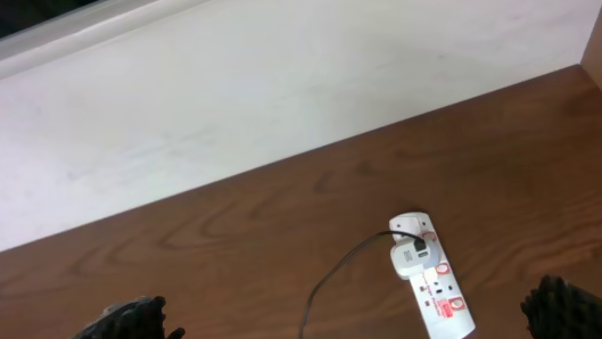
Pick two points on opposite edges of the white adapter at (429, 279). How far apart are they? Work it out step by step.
True size ≈ 6.4 cm
Endpoints: (412, 287), (450, 271)
Size in pixels = √((450 - 412)² + (287 - 271)²) = 41 px
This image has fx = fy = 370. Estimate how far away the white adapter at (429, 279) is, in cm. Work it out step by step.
Distance = focal length · true size / size in pixels = 370 · 6.4 / 41 = 57.8 cm
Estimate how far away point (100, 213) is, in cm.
78.6
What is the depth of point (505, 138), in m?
0.678
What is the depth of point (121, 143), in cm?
64.2
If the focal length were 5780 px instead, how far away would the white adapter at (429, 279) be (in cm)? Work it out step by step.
Distance = focal length · true size / size in pixels = 5780 · 6.4 / 41 = 902.2 cm
